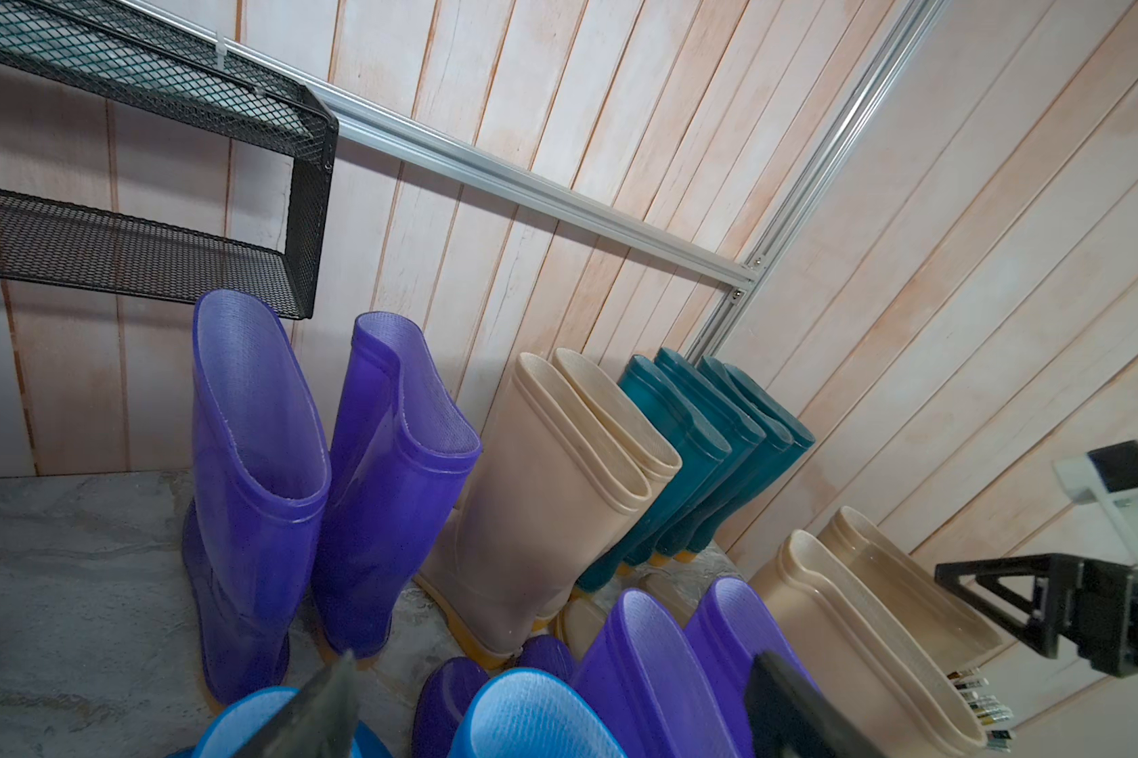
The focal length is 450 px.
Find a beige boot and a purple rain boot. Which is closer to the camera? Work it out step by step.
Beige boot: pixel (557, 483), depth ≈ 35.1 cm
Purple rain boot: pixel (408, 447), depth ≈ 26.3 cm
Compare the depths: 26.3 < 35.1
Closer: purple rain boot
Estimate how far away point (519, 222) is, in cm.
55.5
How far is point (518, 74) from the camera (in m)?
0.457
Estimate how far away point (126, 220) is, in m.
0.330
